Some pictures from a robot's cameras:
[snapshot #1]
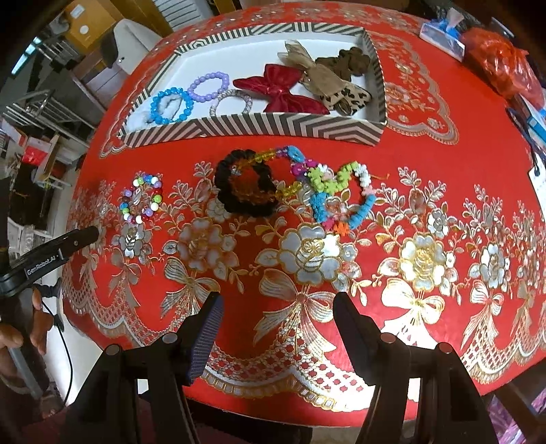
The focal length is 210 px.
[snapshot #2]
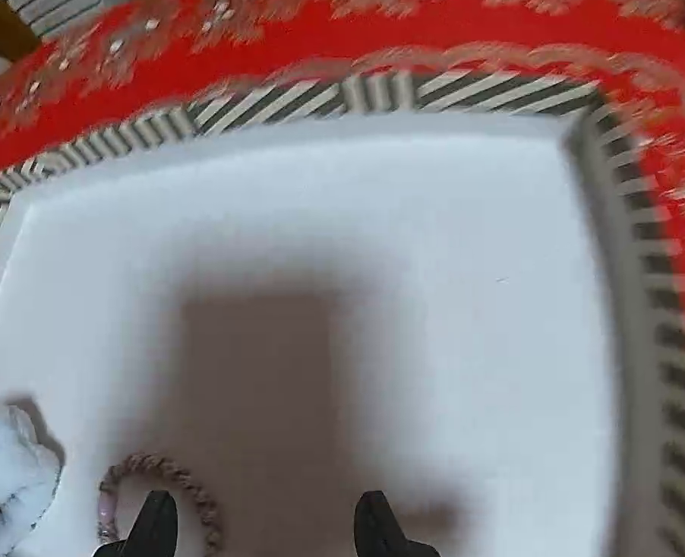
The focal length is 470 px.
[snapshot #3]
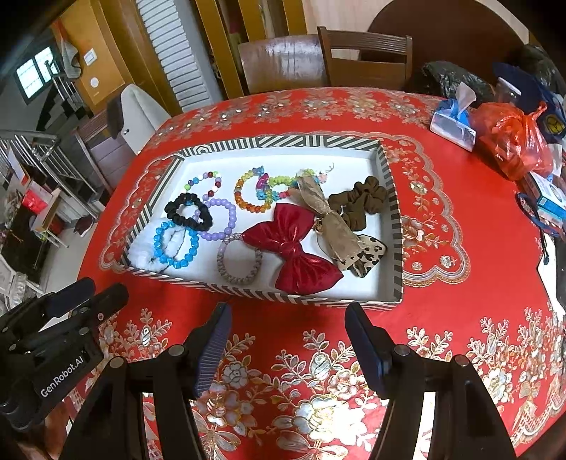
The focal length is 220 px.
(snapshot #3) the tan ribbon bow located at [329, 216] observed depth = 21.9 centimetres
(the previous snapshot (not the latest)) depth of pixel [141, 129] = 20.6 centimetres
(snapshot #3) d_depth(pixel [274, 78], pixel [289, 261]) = 50.6 centimetres
